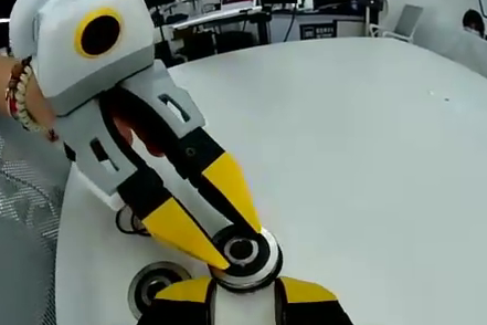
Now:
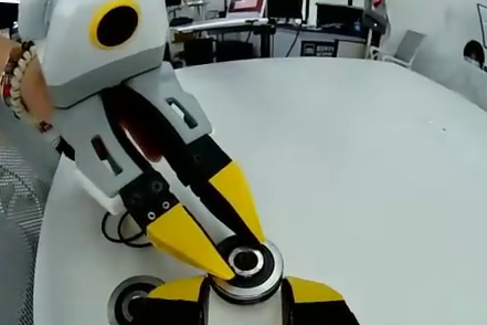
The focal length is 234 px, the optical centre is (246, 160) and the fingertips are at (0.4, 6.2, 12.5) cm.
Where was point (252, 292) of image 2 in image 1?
[248, 280]
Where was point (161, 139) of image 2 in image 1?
[159, 136]
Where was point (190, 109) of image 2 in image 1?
[183, 104]
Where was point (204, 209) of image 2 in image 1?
[203, 200]
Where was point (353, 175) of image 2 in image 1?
[354, 151]
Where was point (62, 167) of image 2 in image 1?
[73, 171]
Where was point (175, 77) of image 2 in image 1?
[167, 74]
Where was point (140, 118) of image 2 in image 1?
[140, 114]
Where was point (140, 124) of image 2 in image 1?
[140, 123]
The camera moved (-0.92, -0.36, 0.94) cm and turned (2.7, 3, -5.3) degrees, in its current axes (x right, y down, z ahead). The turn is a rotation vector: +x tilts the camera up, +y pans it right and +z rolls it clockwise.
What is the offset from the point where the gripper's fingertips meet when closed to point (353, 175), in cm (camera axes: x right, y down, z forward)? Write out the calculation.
Match in image 1: (354, 151)
Lens distortion: small
Corrected for the turn = (354, 151) rotated by (-2.7, -3, 5.3) degrees = (339, 171)
Parallax in x = 339 - 353 = -14 px
Pixels from centre = 339 - 246 = 93 px
Depth = (focal length * move right - pixels from centre * move ahead) / parallax = (234 * (-0.92) - 93 * 0.94) / (-14) = (-215.28 - 87.42) / (-14) = -302.7 / (-14) = 21.6 cm
Right of the camera ~ 10.7 cm
Down from the camera ~ 1.4 cm
From the fingertips = (right, down, depth) - fingertips = (10.7, 1.4, 21.6) - (0.4, 6.2, 12.5) = (10.3, -4.8, 9.1) cm
Between the fingers? no
